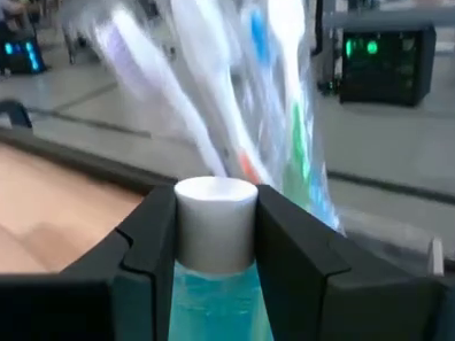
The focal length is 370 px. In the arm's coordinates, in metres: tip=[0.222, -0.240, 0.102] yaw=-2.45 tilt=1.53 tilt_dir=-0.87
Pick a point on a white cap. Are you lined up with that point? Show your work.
White cap: at (217, 199)
Where the gripper would land, going straight down: (214, 198)
Offset right in the picture ≈ 0.001 m
Offset up in the picture ≈ -0.016 m
Picture right, in the arm's axes = (cos(yaw), sin(yaw)) = (cos(-2.45), sin(-2.45)) = (-0.770, -0.638)
Picture up, in the arm's axes = (-sin(yaw), cos(yaw)) = (0.638, -0.770)
Move = offset right × picture right + offset up × picture up = 0.001 × (-0.770, -0.638) + (-0.016) × (0.638, -0.770) = (-0.011, 0.012) m
Goal = tip + move = (0.222, -0.240) + (-0.011, 0.012) = (0.211, -0.228) m
Length of the move = √((-0.011)² + 0.012²) = 0.016 m
Lined up (within 0.02 m)? 0.016 < 0.02, so yes
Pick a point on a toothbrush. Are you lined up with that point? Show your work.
Toothbrush: at (138, 60)
Where the gripper would land, going straight down: (214, 198)
Offset right in the picture ≈ -0.019 m
Offset up in the picture ≈ 0.039 m
Picture right, in the arm's axes = (cos(yaw), sin(yaw)) = (cos(-2.45), sin(-2.45)) = (-0.770, -0.638)
Picture up, in the arm's axes = (-sin(yaw), cos(yaw)) = (0.638, -0.770)
Move = offset right × picture right + offset up × picture up = -0.019 × (-0.770, -0.638) + 0.039 × (0.638, -0.770) = (0.040, -0.018) m
Goal = tip + move = (0.222, -0.240) + (0.040, -0.018) = (0.262, -0.258) m
Length of the move = √(0.040² + (-0.018)²) = 0.044 m
Lined up (within 0.02 m)? 0.044 ≥ 0.02, so no
